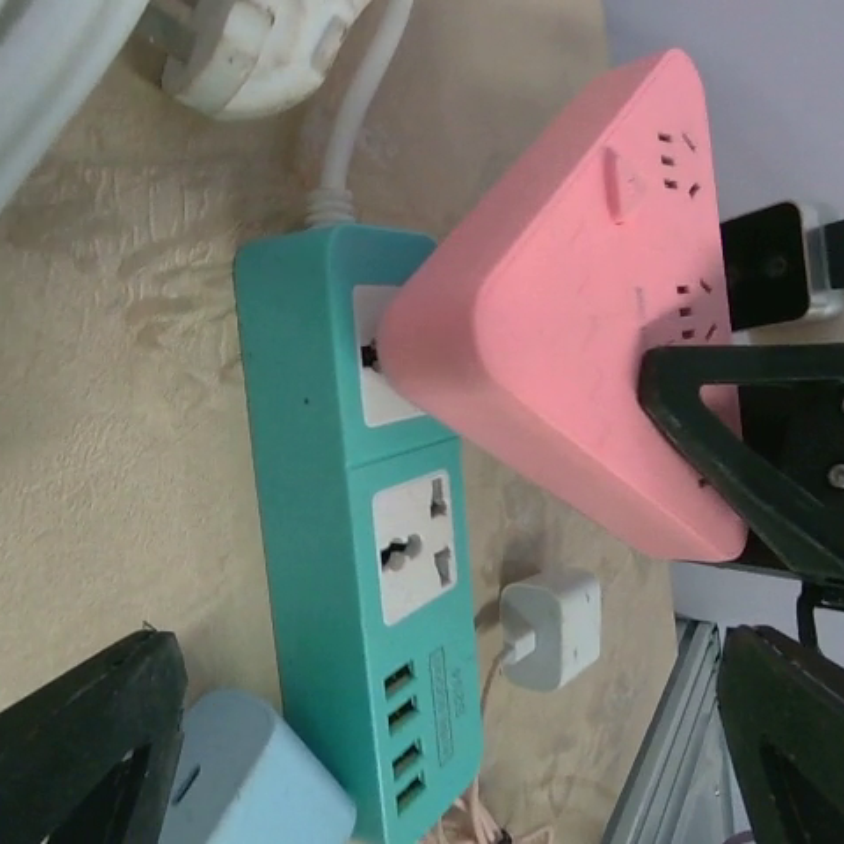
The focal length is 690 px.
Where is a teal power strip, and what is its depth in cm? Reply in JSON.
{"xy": [357, 473], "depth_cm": 16.1}
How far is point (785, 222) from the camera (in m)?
0.238
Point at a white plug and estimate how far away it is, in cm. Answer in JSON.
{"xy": [255, 57], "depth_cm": 14.0}
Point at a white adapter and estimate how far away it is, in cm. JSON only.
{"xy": [549, 611], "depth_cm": 26.8}
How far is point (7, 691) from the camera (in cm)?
12.5
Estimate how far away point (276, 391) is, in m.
0.166
